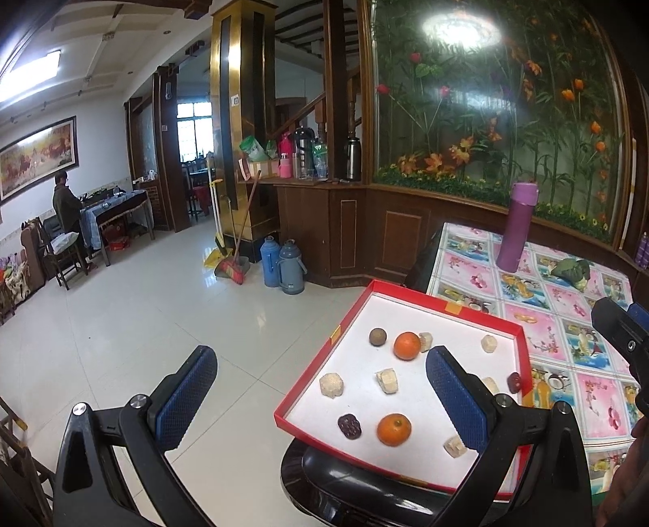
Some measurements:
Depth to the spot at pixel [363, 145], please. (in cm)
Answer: Maybe 139.1cm.
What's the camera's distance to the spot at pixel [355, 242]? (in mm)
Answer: Somewhere near 1682mm.
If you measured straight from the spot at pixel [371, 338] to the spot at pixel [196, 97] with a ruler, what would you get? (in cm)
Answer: Straight line: 565.5cm.
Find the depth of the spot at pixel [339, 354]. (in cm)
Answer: The depth is 29.2cm.
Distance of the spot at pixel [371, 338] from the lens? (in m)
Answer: Looks like 0.298m.
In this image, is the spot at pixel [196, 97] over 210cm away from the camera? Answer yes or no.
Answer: yes
